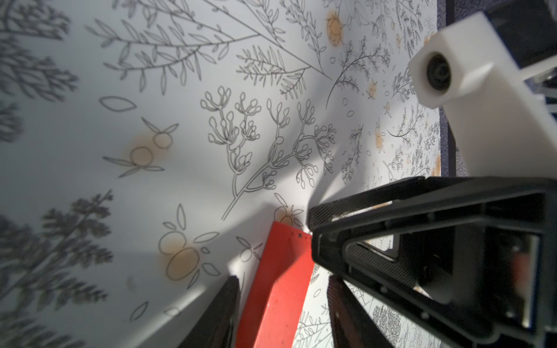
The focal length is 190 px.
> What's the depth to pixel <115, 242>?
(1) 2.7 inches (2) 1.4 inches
1
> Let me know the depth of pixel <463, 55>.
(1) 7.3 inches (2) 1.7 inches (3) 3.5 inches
3
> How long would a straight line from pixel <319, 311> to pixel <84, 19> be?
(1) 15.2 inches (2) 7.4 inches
2
